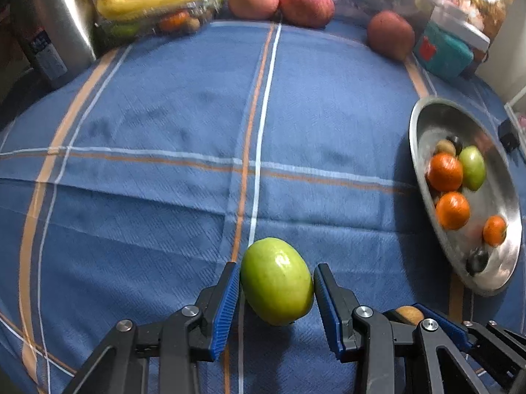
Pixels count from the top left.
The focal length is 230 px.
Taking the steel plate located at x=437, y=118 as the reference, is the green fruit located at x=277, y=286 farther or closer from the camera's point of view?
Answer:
closer
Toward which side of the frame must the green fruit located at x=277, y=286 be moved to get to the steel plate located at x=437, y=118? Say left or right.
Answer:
right
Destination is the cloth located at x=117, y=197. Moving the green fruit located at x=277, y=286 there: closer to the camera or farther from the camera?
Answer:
farther
